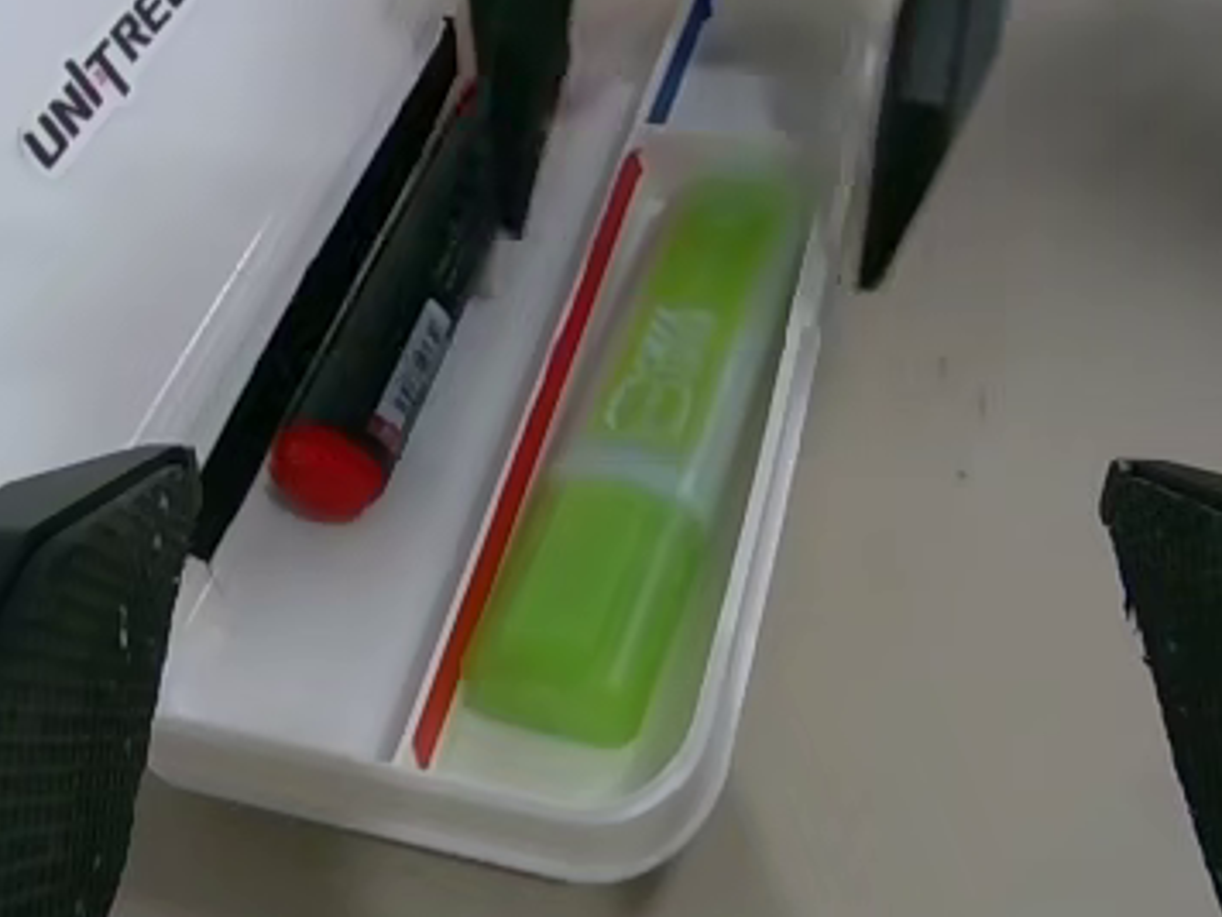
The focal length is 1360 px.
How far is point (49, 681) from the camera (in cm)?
7.6
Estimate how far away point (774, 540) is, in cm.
20.5
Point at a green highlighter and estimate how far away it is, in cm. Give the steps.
Pixel: (609, 551)
Opposite edges: (577, 423), (727, 483)
Apparent size = sqrt((727 - 577)^2 + (483 - 423)^2) = 162 px
True size: about 2.5 cm
Distance from the camera = focal length * true size / apparent size = 1360 * 2.5 / 162 = 21.0 cm
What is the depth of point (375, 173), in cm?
25.4
